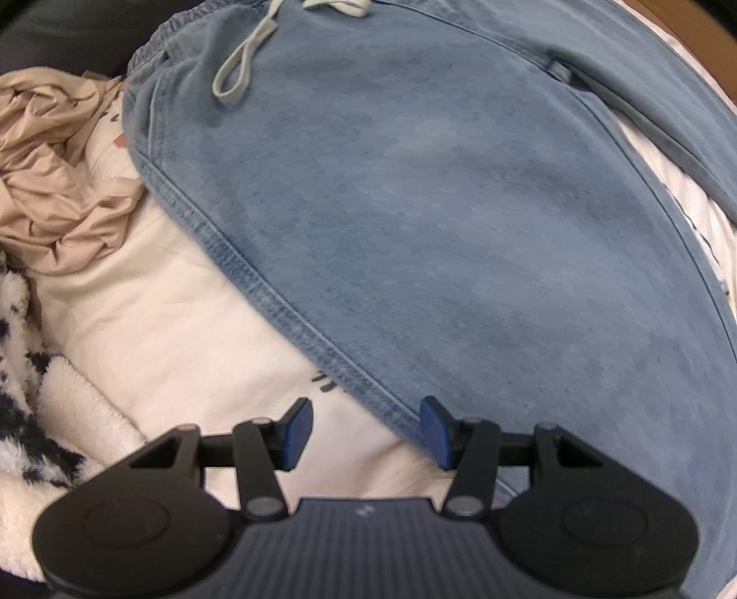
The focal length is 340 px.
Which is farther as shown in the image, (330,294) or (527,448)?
(330,294)

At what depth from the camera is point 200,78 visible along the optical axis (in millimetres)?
214

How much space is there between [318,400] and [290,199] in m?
0.121

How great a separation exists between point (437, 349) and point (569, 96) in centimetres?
23.1

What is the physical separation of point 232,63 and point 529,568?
0.342 meters

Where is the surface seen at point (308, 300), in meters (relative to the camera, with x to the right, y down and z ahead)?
(-0.031, -0.020, 0.191)

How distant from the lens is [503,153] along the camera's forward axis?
0.197 meters

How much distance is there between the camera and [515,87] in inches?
7.80

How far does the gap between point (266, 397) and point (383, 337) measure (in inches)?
2.84

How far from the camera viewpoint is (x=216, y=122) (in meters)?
0.215

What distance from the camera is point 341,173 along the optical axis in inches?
8.02

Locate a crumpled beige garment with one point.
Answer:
[55,175]

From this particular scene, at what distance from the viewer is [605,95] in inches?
7.43

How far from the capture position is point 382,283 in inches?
7.44

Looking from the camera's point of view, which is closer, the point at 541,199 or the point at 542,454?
the point at 542,454

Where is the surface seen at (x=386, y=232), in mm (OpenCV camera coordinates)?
(12, -59, 194)

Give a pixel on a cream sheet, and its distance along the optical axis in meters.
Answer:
[151, 323], 0.205 meters

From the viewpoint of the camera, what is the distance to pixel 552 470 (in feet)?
0.231

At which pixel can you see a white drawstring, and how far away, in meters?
(240,73), 0.208 meters
